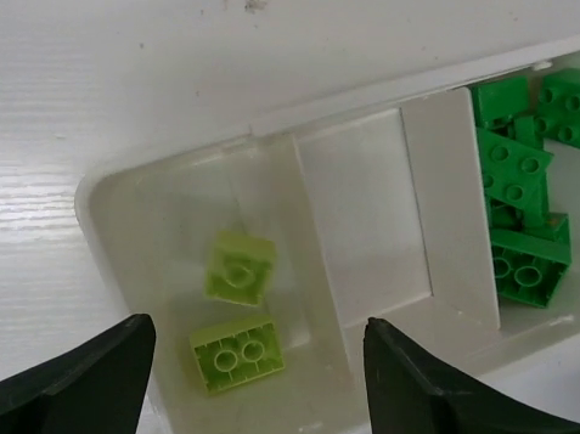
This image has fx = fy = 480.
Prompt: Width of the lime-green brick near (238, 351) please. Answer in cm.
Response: 4.7 centimeters

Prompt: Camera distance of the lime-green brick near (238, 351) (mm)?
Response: 267 millimeters from the camera.

